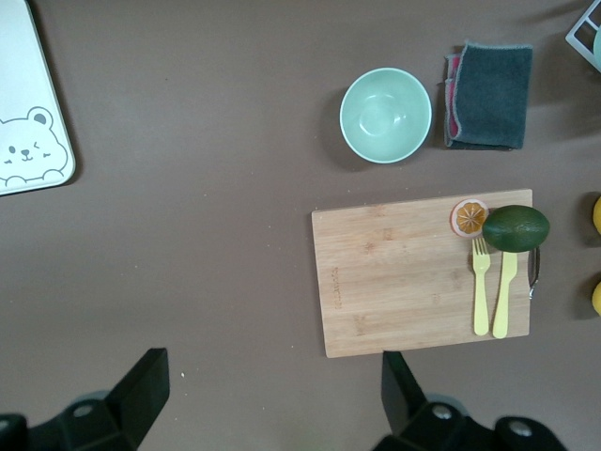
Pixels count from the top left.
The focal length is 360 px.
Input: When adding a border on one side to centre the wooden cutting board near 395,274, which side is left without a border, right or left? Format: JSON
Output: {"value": "left"}
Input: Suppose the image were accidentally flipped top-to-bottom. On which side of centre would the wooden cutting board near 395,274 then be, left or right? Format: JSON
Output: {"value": "right"}
